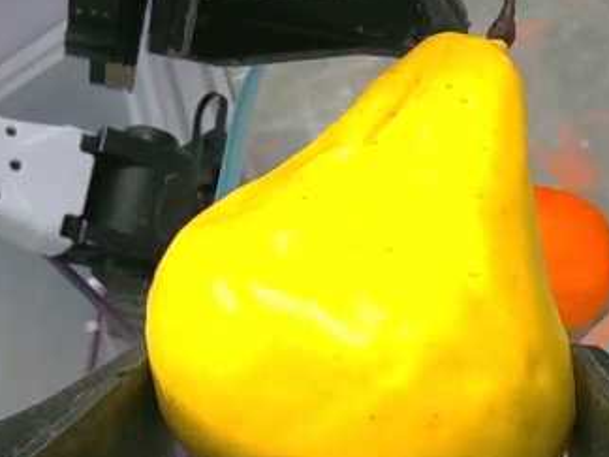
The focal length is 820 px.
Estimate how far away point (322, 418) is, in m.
0.114
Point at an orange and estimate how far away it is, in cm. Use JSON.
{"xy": [572, 222], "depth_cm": 42.3}
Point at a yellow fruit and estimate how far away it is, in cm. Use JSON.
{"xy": [356, 339], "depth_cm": 11.4}
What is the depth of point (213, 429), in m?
0.118
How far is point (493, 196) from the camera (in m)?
0.129
